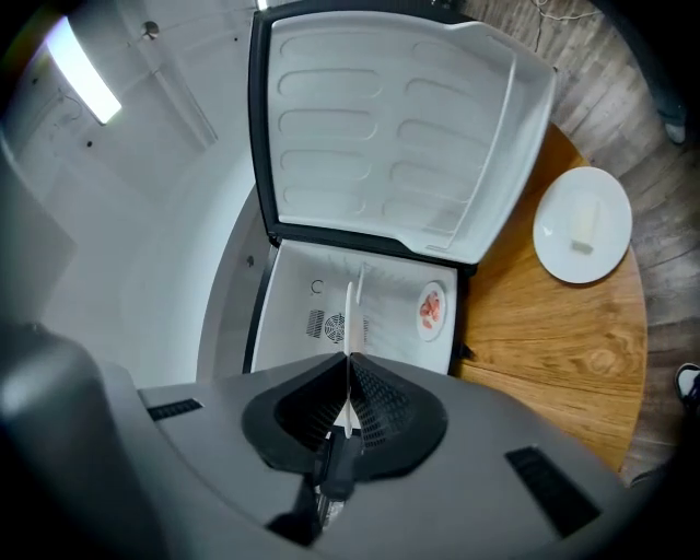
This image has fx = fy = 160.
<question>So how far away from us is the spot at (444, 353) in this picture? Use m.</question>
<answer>About 0.323m</answer>
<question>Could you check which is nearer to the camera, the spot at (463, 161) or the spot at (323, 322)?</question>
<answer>The spot at (463, 161)</answer>
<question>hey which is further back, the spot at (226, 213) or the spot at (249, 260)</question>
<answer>The spot at (249, 260)</answer>
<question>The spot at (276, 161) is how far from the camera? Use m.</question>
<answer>About 0.229m</answer>
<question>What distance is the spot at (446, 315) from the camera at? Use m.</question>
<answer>About 0.348m</answer>
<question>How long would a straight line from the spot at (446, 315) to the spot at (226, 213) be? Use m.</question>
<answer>About 1.825m</answer>
